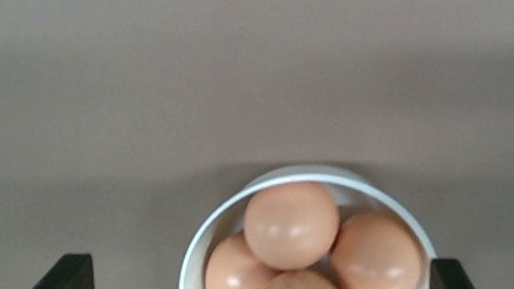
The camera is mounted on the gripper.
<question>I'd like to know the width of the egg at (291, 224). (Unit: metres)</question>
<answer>Close to 0.042 metres.</answer>
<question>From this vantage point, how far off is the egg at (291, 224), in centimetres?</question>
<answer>The camera is 24.3 centimetres from the egg at (291, 224).</answer>
